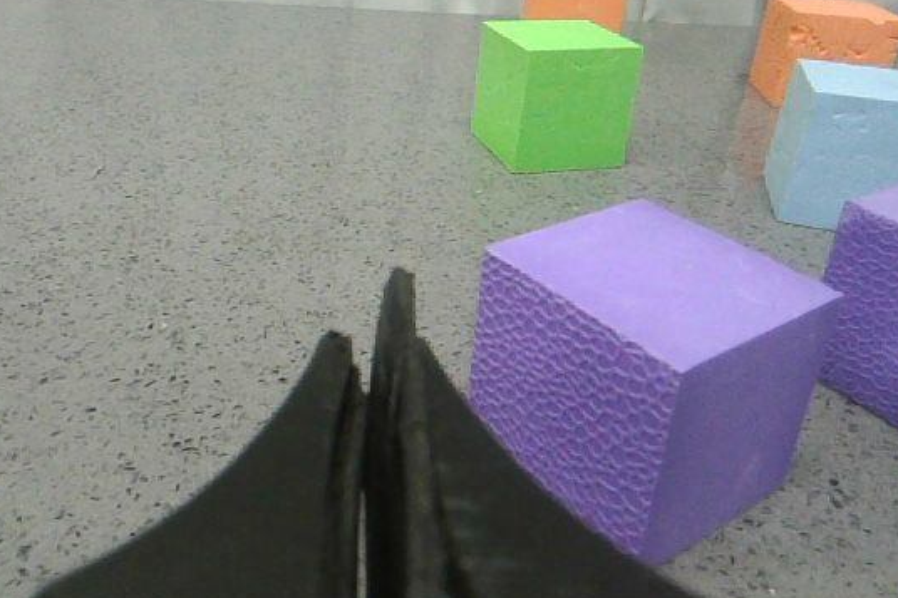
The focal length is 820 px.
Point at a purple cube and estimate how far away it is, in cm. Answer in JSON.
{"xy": [650, 369], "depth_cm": 16.8}
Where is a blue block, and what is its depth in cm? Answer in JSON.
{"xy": [850, 146], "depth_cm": 34.7}
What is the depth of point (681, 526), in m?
0.191
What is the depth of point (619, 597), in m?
0.061
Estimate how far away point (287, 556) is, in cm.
6.3
